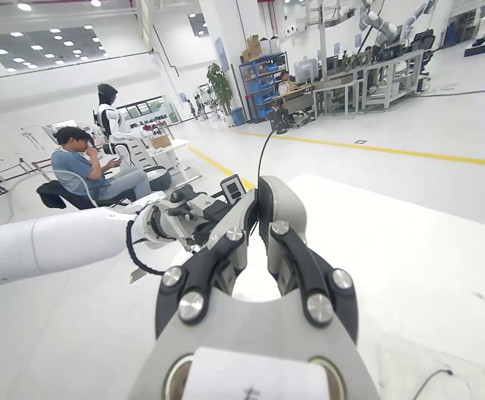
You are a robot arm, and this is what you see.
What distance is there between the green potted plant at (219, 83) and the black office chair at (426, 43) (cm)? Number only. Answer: 470.3
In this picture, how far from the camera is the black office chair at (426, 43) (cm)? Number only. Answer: 327.5
